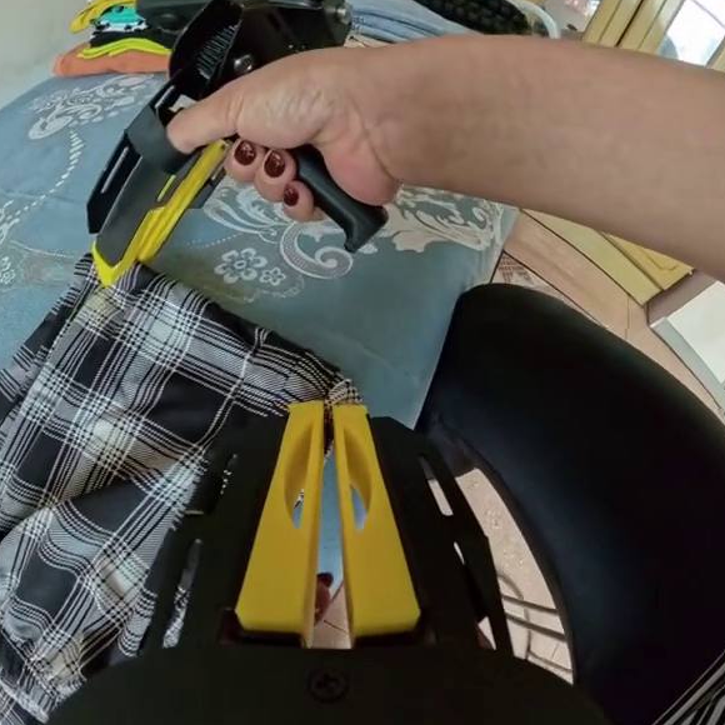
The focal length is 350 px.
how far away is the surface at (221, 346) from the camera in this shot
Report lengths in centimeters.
26.8

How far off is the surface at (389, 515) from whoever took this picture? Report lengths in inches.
3.1

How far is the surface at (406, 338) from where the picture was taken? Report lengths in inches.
12.9

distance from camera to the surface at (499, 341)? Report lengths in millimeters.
310

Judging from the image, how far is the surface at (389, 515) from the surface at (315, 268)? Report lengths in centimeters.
29.6

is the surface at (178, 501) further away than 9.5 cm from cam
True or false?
true

